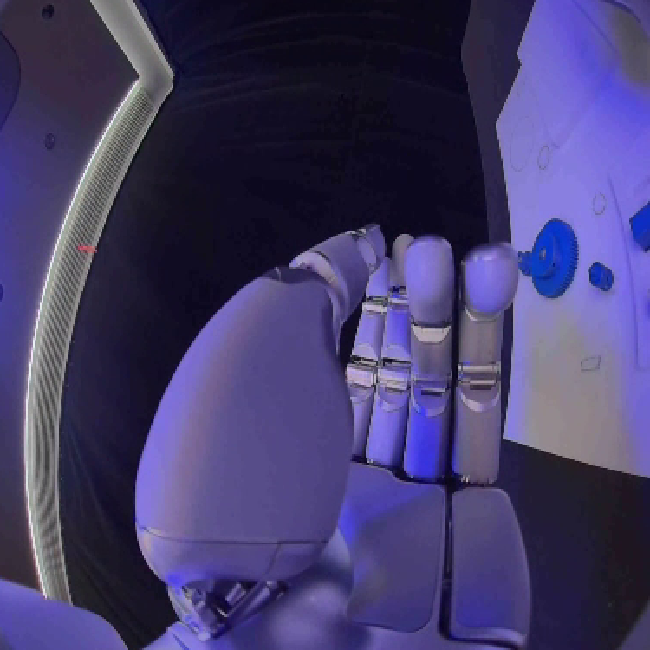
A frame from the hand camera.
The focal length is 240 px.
Not the pixel distance, the real one: how far is the spot at pixel (494, 165) from the spot at pixel (252, 101)? Use centimetres. Format: JSON
Answer:
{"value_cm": 100.2}
is the spot at pixel (243, 136) further away than 140 centimetres from cam
Format: JSON
Answer:
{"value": false}
please estimate depth for the spot at pixel (144, 352)
Use centimetres. Format: JSON
Answer:
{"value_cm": 77.1}
Tell me how far into the scene the spot at pixel (494, 165) sits, measured from the camera. Use centimetres. Format: JSON
Answer:
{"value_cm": 31.0}
